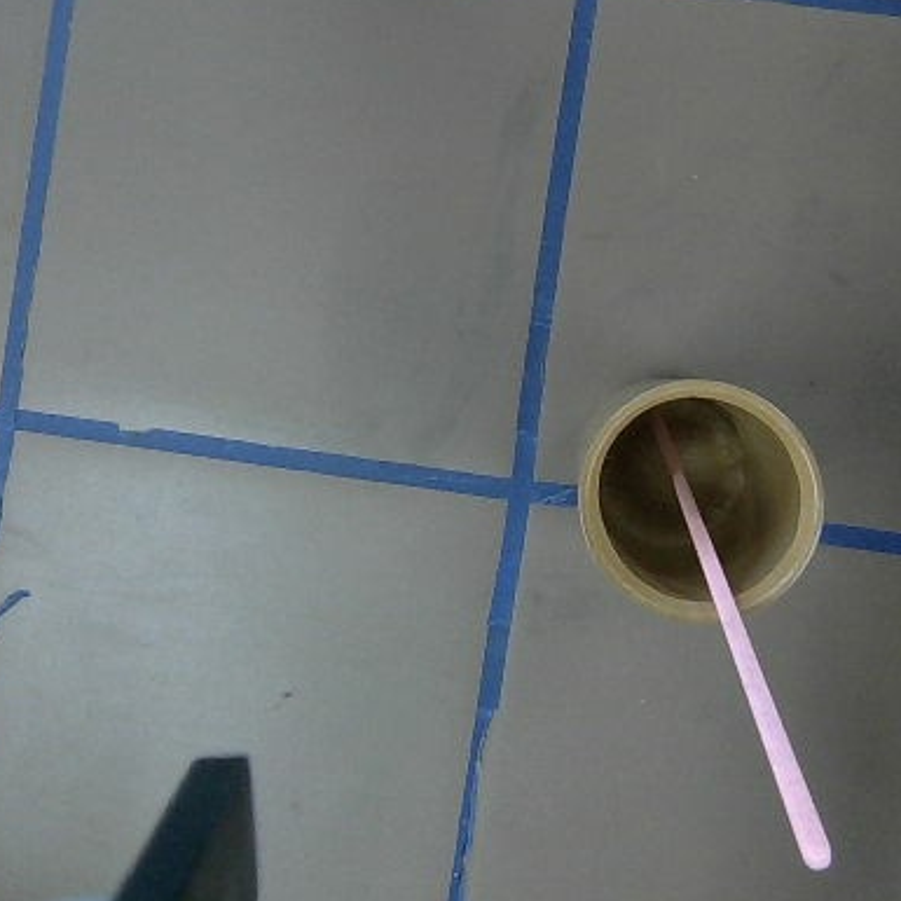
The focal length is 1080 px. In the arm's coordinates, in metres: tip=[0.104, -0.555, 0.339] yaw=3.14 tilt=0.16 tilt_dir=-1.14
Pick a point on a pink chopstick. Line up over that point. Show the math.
Pink chopstick: at (801, 808)
Going straight down, the gripper lands at: (577, 545)
Offset right in the image ≈ 0.059 m
Offset up in the image ≈ -0.051 m
Image right, in the arm's axes = (cos(yaw), sin(yaw)) = (cos(3.14), sin(3.14)) = (-1.000, 0.002)
Image up, in the arm's axes = (-sin(yaw), cos(yaw)) = (-0.002, -1.000)
Move = offset right × image right + offset up × image up = 0.059 × (-1.000, 0.002) + (-0.051) × (-0.002, -1.000) = (-0.059, 0.051) m
Goal = tip + move = (0.104, -0.555) + (-0.059, 0.051) = (0.045, -0.504) m
Length of the move = √((-0.059)² + 0.051²) = 0.078 m
Lined up already (within 0.02 m)? 0.078 ≥ 0.02, so no
